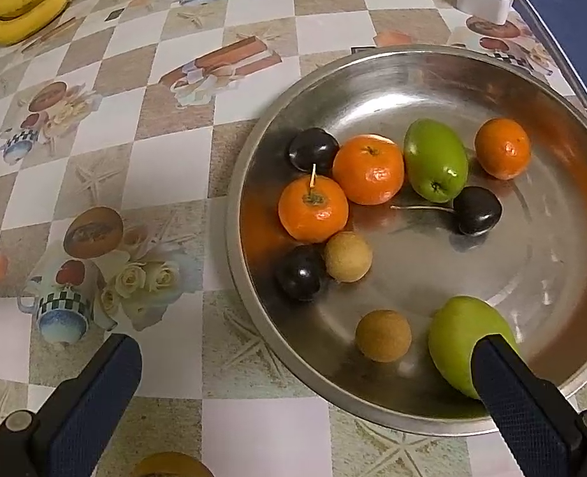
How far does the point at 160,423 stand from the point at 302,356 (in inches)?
3.69

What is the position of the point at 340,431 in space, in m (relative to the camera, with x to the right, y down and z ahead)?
(0.023, 0.095, 0.175)

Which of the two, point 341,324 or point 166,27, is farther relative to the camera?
point 166,27

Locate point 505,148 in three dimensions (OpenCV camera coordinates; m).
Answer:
(0.121, -0.051, 0.196)

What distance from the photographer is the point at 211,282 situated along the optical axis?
0.22 m

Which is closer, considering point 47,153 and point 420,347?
point 420,347

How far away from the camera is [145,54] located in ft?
1.06

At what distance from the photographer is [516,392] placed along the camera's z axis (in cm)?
7.5

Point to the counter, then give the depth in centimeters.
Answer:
[153,131], 27.8 centimeters

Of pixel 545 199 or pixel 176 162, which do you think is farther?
pixel 176 162

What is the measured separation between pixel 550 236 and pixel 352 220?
0.403ft

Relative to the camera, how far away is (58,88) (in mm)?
333

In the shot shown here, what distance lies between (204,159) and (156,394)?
0.506ft

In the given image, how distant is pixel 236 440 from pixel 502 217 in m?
0.19

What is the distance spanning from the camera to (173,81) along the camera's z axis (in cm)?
29.8

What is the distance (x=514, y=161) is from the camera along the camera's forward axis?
0.20 metres

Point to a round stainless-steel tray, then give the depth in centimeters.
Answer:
[586,143], 18.9 centimeters

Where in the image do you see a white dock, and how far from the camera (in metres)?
(486, 3), 0.271 metres

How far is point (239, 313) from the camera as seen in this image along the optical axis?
0.690 ft

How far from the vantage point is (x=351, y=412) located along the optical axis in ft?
0.49
